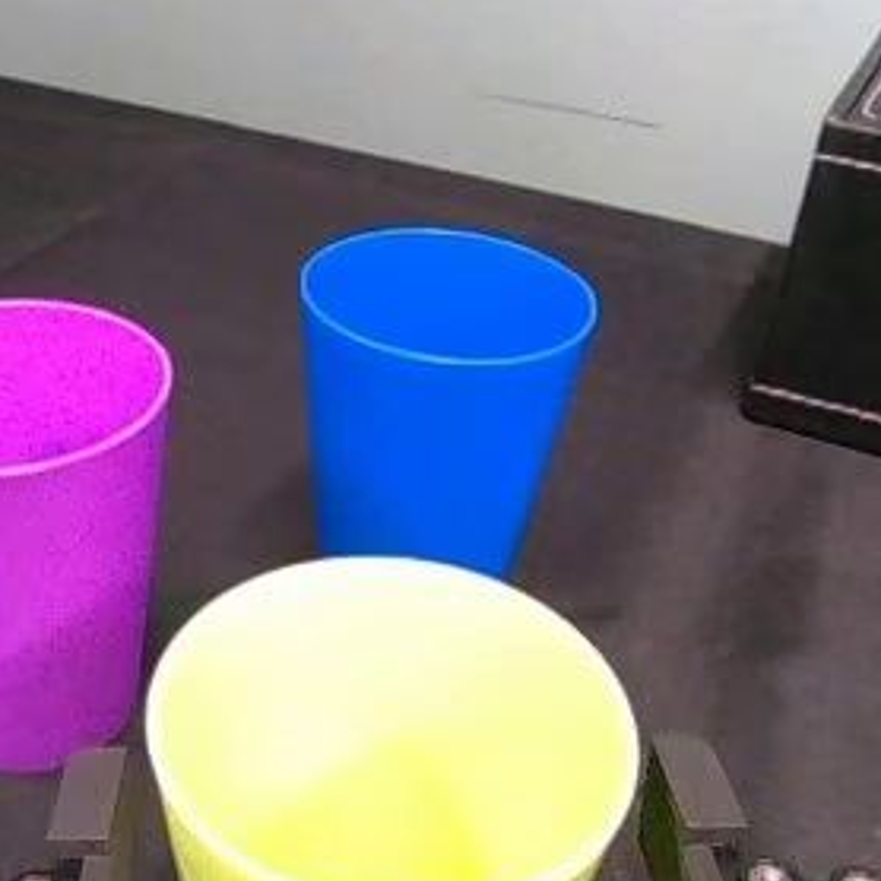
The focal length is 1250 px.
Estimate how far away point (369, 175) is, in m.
0.541
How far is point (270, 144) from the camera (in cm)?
57.0
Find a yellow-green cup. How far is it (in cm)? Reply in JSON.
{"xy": [391, 797], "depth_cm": 20.0}
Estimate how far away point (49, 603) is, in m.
0.225
